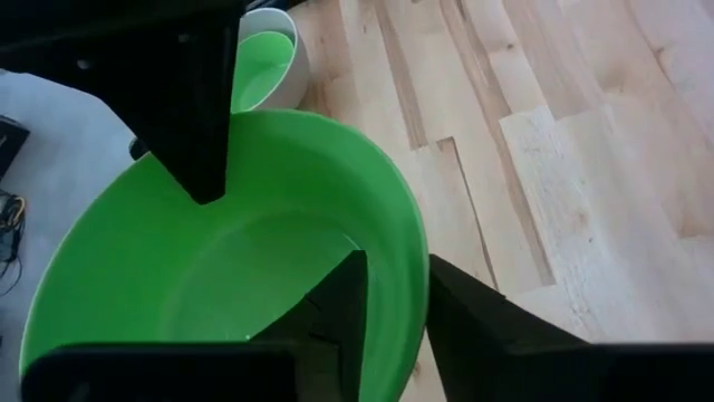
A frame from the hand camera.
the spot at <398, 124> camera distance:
38.3 cm
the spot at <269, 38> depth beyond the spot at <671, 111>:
15.0 cm
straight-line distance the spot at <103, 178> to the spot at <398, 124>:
241.6 cm
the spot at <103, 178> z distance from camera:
218.4 cm
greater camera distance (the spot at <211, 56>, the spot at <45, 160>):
the spot at <45, 160>
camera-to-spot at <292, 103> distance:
41.0 cm
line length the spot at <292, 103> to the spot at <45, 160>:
303.0 cm
